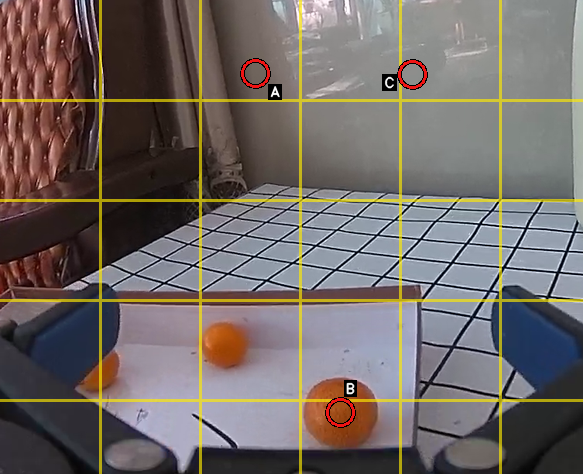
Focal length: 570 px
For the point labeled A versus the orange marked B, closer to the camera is the orange marked B.
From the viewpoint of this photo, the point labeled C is 638 millimetres away.
